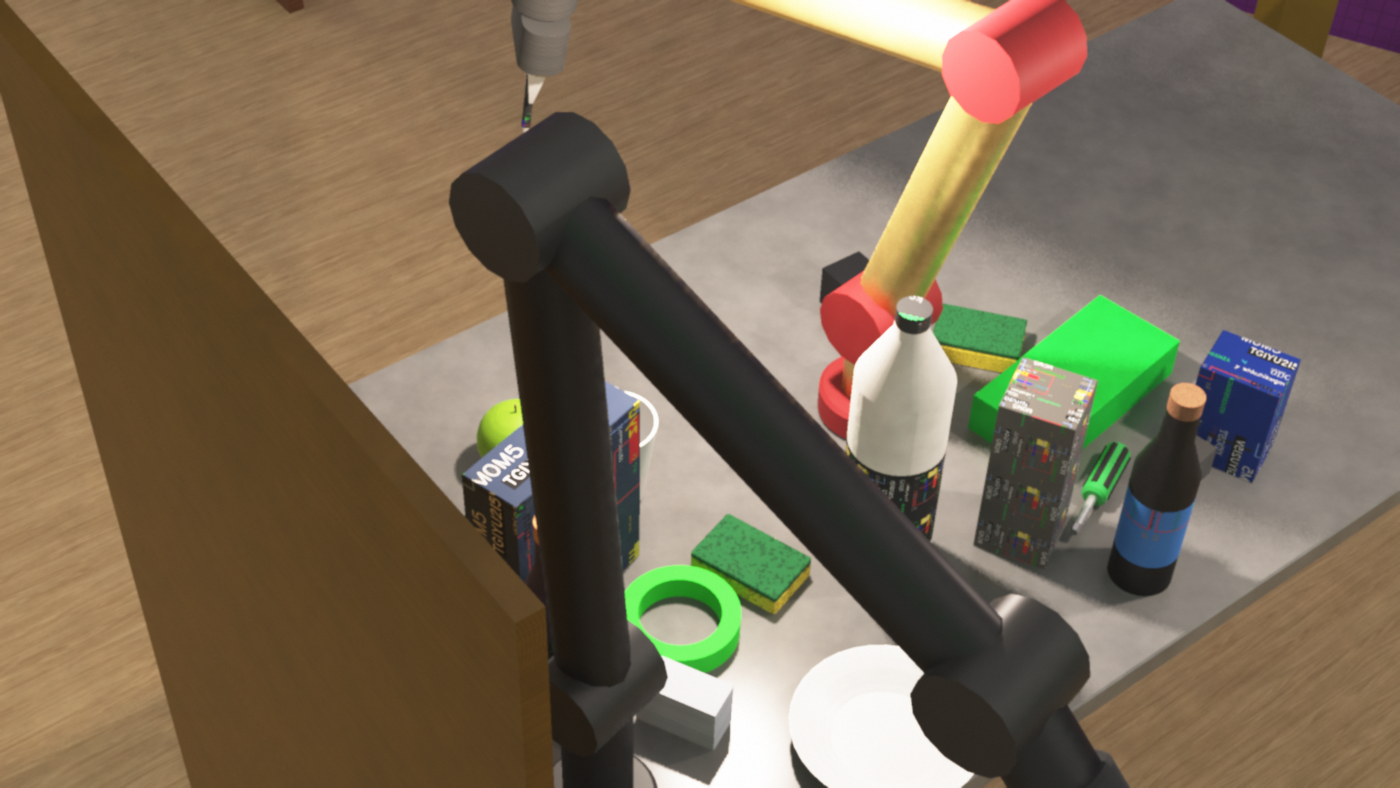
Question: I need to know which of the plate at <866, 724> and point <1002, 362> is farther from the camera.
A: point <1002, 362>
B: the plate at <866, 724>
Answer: A

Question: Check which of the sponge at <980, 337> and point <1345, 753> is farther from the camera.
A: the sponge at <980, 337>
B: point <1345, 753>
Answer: B

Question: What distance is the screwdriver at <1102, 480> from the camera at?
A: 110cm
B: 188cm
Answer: B

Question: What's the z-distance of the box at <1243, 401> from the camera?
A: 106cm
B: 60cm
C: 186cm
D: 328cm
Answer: C

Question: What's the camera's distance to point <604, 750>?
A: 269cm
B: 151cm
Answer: B

